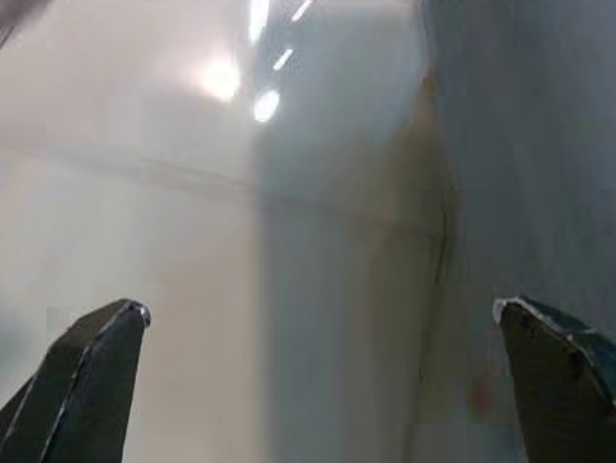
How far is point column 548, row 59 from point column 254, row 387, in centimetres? About 37.8 centimetres, straight-line.
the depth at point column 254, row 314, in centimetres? Somewhere near 59.4 centimetres.
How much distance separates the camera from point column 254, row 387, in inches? Somewhere near 21.9 inches.
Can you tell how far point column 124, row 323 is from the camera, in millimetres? About 99 millimetres.
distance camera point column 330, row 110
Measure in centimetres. It's 74.8 centimetres away.
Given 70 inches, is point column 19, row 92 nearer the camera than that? Yes
